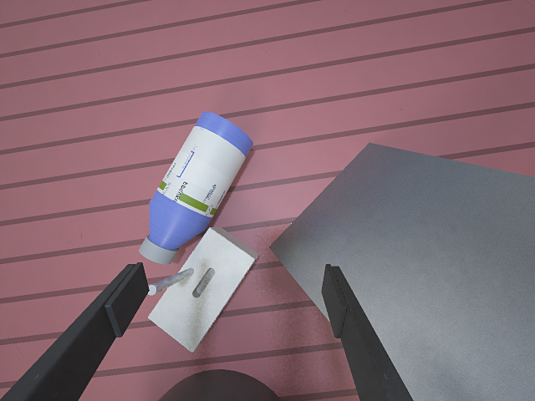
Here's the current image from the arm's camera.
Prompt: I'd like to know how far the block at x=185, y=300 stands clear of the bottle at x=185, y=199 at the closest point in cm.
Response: 0.5 cm

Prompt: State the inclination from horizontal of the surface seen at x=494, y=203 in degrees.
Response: 48 degrees

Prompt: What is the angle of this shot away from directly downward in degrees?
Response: 8 degrees

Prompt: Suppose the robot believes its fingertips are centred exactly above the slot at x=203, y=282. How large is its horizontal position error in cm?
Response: 5.3 cm

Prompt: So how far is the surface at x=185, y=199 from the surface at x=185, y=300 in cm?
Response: 8.4 cm

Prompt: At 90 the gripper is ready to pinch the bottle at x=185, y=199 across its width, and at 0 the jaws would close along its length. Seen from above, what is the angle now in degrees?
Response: 62 degrees

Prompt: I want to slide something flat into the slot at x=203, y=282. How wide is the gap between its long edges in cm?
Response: 0.7 cm

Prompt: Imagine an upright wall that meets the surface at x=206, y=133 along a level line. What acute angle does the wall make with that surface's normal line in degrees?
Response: 7 degrees

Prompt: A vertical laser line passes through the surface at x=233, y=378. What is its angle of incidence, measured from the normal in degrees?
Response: 82 degrees

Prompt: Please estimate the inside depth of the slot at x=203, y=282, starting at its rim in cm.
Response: 1.0 cm

